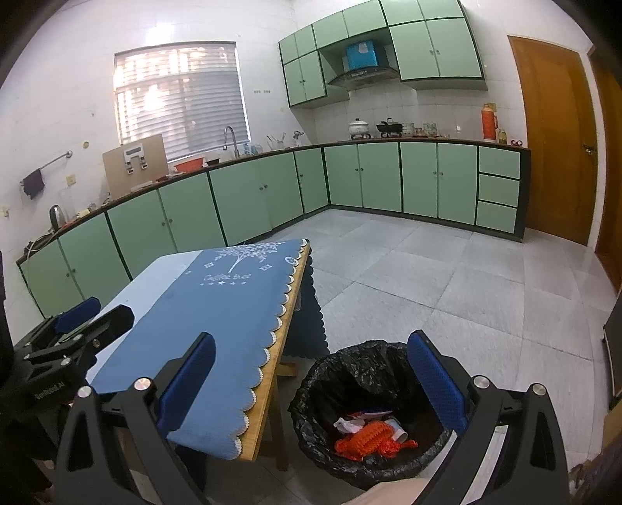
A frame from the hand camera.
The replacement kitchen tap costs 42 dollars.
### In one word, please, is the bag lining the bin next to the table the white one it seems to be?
Black

### Which of these two is further from the camera: the spot at (293, 272), the spot at (411, 180)?
the spot at (411, 180)

### Which of the wooden table at (271, 381) or the spot at (260, 190) is the shorter distance from the camera?
the wooden table at (271, 381)

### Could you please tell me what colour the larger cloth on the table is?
The larger cloth on the table is blue.

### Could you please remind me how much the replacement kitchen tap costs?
It costs 42 dollars.

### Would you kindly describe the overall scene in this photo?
This is a kitchen with a long curved counter, green cabinets and pale floor tiles. A cloth-covered wooden table stands in the foreground beside a bin lined with a black bag. Parts of two grippers with blue pads are visible along the bottom of the view.

### camera to the black bag at (350, 373) distance pls
A rough figure will do.
0.5m

